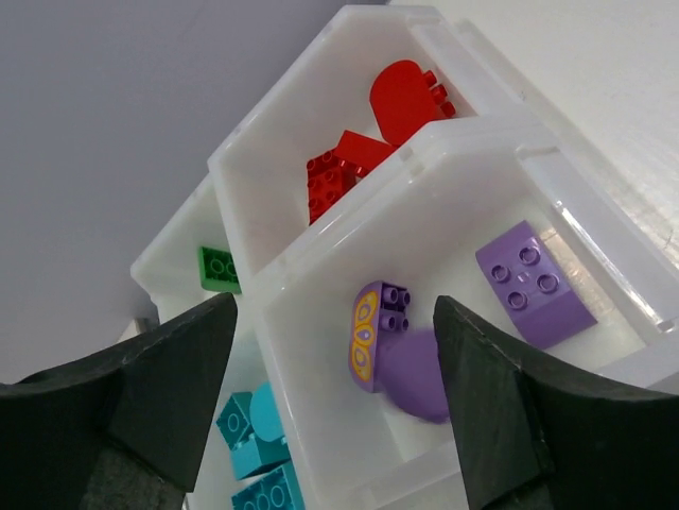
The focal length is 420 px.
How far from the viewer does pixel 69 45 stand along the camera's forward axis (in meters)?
0.288

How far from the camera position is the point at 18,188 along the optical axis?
33.4cm

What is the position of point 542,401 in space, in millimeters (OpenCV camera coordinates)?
(31, 24, 66)

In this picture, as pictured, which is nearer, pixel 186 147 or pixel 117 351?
pixel 117 351

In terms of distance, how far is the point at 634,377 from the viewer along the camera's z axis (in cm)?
13.0

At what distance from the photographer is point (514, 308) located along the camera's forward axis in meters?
0.201

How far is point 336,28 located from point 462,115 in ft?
0.300

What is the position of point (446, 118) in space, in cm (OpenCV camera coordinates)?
(5.8, -7.8, 24.2)

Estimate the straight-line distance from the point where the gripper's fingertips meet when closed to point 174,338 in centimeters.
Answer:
6.0

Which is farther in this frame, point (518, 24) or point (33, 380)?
point (518, 24)

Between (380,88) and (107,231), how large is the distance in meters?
0.298

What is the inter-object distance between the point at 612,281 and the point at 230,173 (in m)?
0.233

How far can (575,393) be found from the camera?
0.210 ft

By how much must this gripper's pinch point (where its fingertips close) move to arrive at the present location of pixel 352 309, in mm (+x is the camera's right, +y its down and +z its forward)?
(8, 15, 99)

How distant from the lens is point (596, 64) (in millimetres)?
220

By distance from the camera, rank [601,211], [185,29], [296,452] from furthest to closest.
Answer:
[185,29] > [296,452] > [601,211]

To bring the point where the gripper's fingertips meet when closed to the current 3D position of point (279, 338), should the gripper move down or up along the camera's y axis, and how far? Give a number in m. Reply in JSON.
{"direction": "down", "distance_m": 0.028}

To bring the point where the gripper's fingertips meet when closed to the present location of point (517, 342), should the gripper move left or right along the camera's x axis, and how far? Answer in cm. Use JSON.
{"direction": "right", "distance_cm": 4.6}

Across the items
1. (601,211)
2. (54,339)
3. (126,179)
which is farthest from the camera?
(54,339)

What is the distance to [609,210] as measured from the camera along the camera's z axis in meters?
0.177

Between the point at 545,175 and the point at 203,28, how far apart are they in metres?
0.282

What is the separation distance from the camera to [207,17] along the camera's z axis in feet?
1.046

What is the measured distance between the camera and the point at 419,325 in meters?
0.254

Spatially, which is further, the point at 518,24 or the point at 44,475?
the point at 518,24

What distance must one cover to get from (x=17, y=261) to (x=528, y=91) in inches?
17.35

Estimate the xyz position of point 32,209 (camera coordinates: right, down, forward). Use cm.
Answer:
(-26.9, -3.7, 35.1)

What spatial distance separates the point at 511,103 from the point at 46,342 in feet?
1.688
